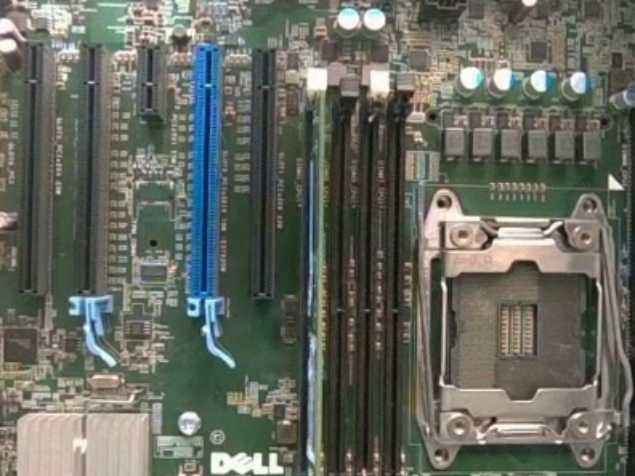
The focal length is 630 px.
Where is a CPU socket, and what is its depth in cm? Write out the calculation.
Location: (518, 311)
Edges: (518, 218), (518, 443)
Span in the image = 443 - 218 = 225 px
True span ≈ 8.4 cm
Distance from the camera = focal length · true span / span in the image = 630 · 8.4 / 225 = 23.5 cm
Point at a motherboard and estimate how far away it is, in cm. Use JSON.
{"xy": [268, 220], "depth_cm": 23.2}
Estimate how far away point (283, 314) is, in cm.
23.6
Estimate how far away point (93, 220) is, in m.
0.226
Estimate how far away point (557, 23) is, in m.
0.243
